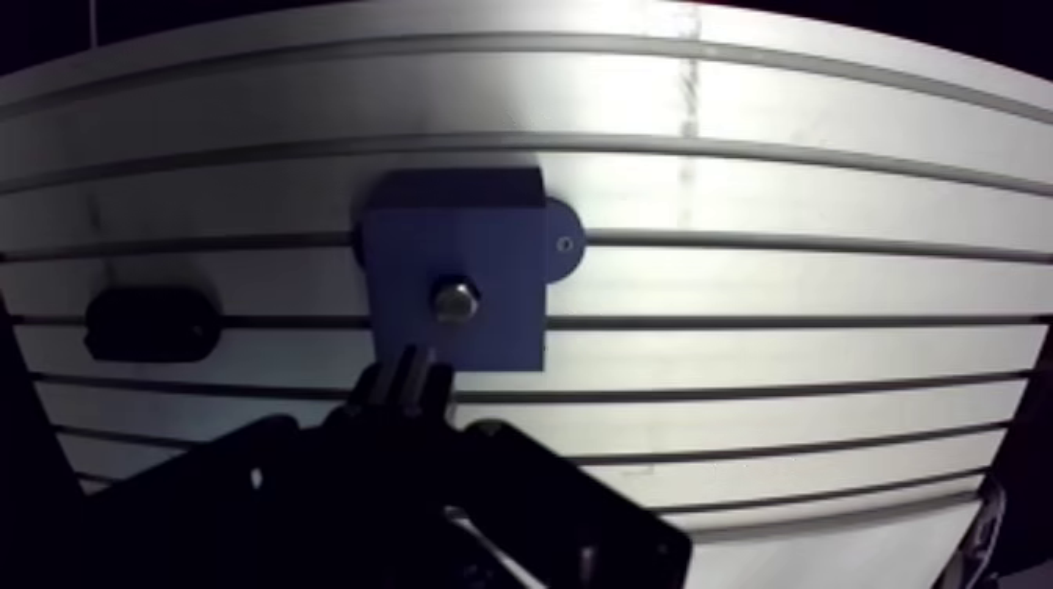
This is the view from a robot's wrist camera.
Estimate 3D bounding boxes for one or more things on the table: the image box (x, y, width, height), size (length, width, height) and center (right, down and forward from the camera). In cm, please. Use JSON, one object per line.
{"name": "black plastic part", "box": [85, 288, 136, 75], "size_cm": [10.0, 4.1, 2.5], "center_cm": [-23.0, 1.7, 31.5]}

